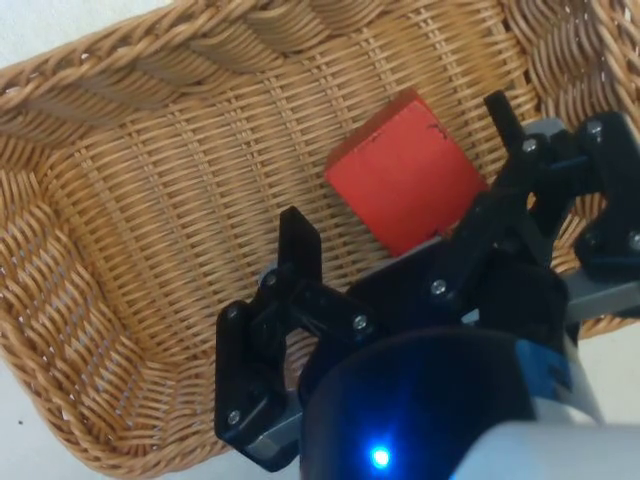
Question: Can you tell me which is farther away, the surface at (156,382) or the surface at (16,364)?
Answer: The surface at (156,382)

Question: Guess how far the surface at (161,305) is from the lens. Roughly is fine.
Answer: Approximately 33 cm

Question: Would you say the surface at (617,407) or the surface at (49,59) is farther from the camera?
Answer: The surface at (617,407)

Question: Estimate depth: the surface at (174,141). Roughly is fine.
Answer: Approximately 30 cm

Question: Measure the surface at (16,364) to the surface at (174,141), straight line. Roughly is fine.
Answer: Approximately 13 cm

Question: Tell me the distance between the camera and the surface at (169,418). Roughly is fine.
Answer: Approximately 31 cm

